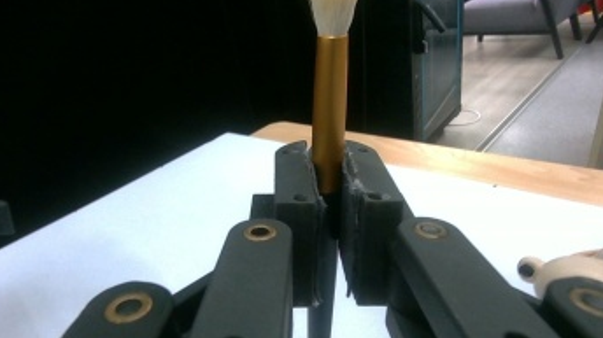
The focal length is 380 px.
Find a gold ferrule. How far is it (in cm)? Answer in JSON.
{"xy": [330, 67], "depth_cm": 9.9}
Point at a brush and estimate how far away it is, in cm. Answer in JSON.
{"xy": [330, 11], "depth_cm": 9.3}
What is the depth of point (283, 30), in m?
1.361
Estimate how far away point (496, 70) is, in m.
2.725
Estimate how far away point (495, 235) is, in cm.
30.0
